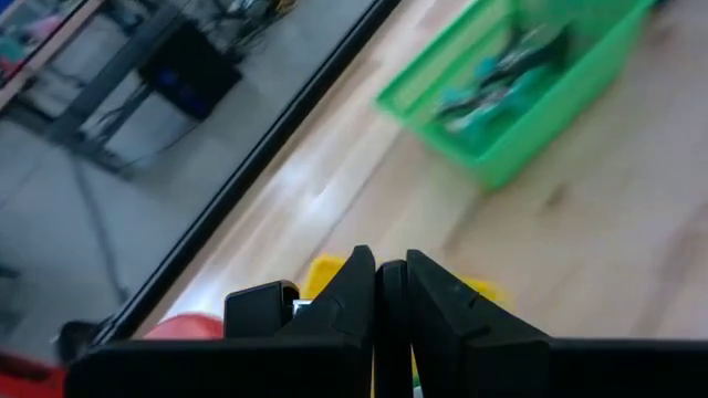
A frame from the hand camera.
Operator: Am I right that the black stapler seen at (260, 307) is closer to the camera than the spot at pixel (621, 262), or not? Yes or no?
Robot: yes
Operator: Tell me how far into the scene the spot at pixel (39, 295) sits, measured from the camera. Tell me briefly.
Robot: 2153 millimeters.
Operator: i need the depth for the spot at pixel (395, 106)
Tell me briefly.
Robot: 306 millimeters from the camera.
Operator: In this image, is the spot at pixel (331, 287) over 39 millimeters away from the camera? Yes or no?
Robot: yes
